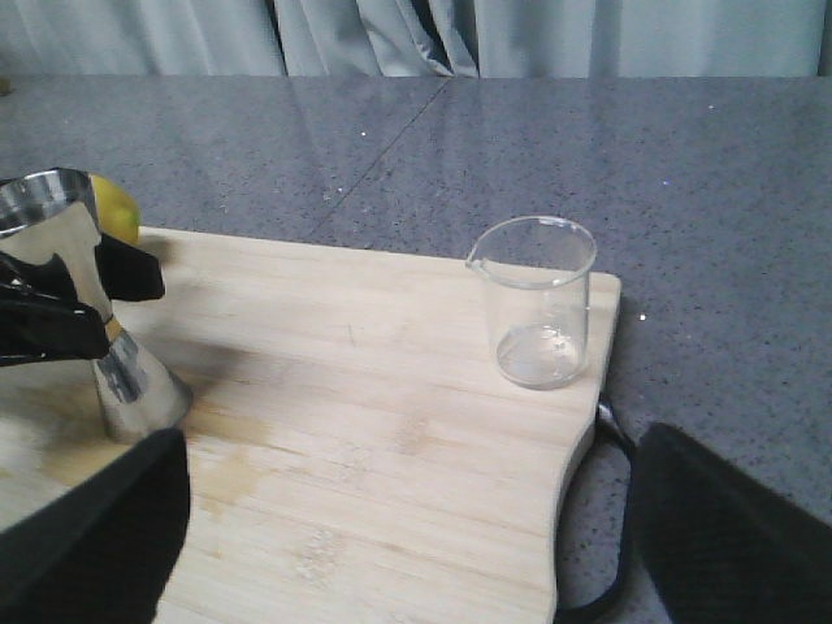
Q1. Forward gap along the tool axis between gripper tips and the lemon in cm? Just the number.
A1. 27.5

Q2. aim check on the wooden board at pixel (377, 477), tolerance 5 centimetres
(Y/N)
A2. N

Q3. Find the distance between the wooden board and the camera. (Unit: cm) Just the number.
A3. 25.2

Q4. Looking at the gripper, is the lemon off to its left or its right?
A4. left

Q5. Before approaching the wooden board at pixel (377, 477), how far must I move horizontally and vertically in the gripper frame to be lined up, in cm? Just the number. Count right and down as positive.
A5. [-1.6, 8.4]

